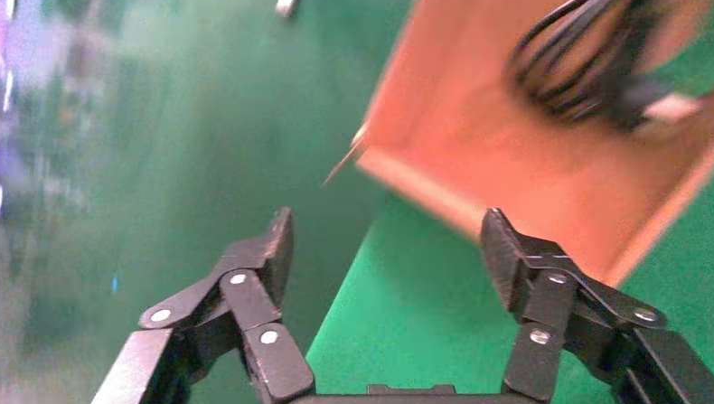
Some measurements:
Depth to point (708, 36), please. (Unit: cm) No need to be exact. Leave out the unit.
Answer:
20
Depth to point (696, 113), please. (Unit: cm) No need to be exact. Leave out the unit.
Answer:
21
Depth to point (564, 82), please. (Unit: cm) No need to be exact. Leave out the unit.
Answer:
24
Depth to point (685, 380), please. (Unit: cm) No need to be exact. Leave out the unit.
Answer:
8
Depth to the box at (523, 160), please. (Unit: cm) No need to be exact. Leave out the unit.
Answer:
26
Depth to point (624, 144), please. (Unit: cm) No need to be exact. Leave out the unit.
Answer:
23
Depth estimate for point (480, 105), please. (Unit: cm) No need to be exact. Leave out the unit.
Answer:
28
Is point (664, 160) out past 9 cm from the camera? Return a boolean.
Answer:
true
